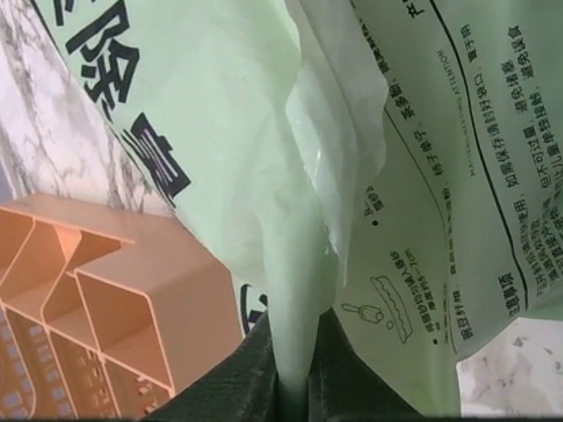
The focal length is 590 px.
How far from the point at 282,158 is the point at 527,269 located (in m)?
0.087

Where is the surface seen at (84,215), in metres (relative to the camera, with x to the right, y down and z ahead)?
(-0.159, 0.004, 0.494)

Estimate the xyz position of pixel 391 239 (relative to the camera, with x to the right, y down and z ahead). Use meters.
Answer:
(0.026, 0.007, 0.139)

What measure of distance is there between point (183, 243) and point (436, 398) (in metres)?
0.264

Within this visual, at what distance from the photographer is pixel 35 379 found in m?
0.535

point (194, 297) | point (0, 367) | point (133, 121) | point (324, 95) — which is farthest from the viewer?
point (0, 367)

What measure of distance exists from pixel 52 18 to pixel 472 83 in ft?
0.324

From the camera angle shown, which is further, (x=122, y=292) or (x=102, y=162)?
(x=102, y=162)

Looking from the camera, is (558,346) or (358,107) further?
(558,346)

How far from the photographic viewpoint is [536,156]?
148 millimetres

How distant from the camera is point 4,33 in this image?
0.532 metres

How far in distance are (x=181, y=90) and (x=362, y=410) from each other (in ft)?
0.244

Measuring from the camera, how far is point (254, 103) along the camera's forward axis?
0.109 meters

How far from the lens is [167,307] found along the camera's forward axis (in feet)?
1.085

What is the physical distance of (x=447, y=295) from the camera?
5.82 inches

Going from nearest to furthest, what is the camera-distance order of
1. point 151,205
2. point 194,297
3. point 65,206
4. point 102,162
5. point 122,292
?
point 194,297 → point 122,292 → point 151,205 → point 102,162 → point 65,206

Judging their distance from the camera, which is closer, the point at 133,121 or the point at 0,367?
the point at 133,121

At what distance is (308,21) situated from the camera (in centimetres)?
10.7

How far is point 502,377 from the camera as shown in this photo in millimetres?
284

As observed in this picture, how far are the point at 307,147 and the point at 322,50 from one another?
0.018 metres

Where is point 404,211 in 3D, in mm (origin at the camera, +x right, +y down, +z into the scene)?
(30, 0, 140)

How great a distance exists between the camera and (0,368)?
59.3cm

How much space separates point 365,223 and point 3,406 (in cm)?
58.2
